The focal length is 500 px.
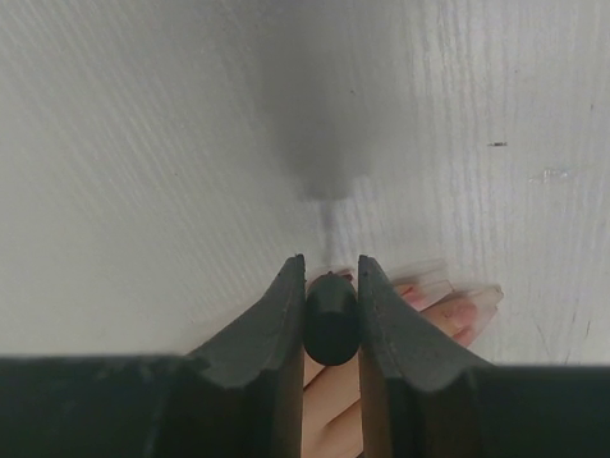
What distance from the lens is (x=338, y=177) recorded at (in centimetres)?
15.8

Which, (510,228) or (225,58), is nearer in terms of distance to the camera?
(225,58)

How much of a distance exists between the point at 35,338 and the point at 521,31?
8.77 inches

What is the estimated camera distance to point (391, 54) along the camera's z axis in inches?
5.10

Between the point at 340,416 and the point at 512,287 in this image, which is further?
the point at 340,416

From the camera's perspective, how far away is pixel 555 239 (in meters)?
0.17

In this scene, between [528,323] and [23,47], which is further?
[528,323]

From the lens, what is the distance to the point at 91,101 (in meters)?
0.14

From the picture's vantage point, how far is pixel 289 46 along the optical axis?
0.13 meters

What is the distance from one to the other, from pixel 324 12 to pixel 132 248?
109 millimetres

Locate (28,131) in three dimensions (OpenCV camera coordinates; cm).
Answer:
(-8.2, -2.9, 15.2)

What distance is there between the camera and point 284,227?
0.568 ft

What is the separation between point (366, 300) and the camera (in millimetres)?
107

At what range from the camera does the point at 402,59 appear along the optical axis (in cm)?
13.0

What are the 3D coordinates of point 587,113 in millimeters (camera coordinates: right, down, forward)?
(82, -33, 137)

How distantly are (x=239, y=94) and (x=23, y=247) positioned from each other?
0.10 m

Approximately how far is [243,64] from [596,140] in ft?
0.35
